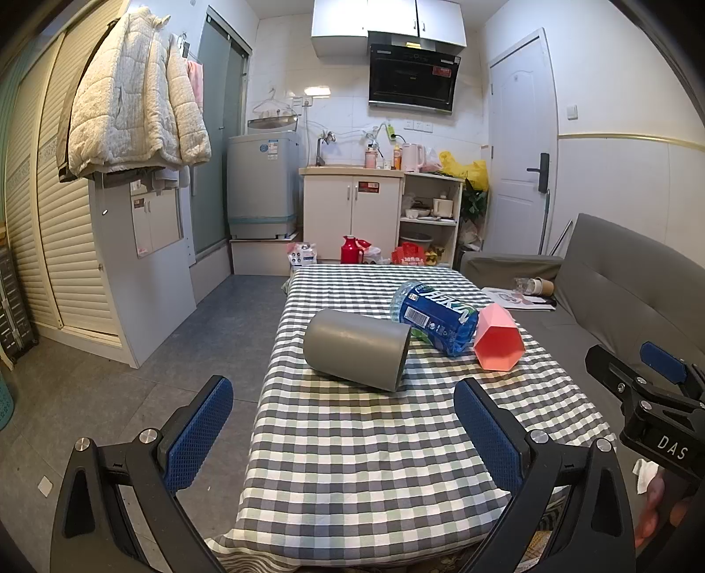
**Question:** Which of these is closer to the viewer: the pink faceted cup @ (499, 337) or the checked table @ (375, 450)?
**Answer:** the checked table

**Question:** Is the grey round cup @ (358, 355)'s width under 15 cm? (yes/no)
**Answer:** yes

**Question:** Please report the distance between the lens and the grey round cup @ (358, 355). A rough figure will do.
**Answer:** about 25 cm

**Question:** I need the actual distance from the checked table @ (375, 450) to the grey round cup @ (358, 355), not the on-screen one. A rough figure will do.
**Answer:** about 9 cm

